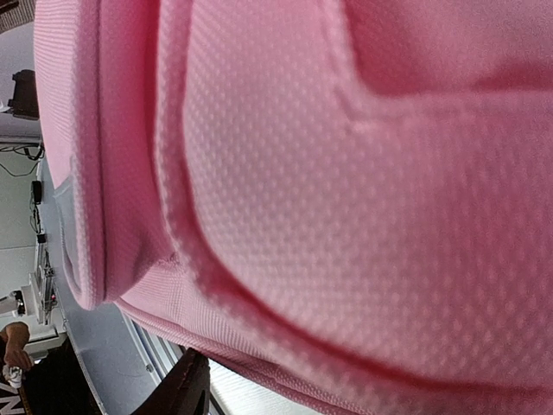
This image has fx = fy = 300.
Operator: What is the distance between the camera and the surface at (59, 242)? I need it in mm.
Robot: 591 mm
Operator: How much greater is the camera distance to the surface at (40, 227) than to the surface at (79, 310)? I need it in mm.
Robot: 240 mm
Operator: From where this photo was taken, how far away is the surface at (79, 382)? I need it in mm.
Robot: 771 mm
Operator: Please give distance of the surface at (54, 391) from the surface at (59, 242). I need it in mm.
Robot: 605 mm
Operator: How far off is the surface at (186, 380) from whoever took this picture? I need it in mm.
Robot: 70 mm
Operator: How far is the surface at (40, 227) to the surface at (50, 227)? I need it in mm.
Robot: 190 mm
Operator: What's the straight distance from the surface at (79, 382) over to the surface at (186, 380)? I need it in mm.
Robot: 1108 mm
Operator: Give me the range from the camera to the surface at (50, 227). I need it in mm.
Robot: 657 mm
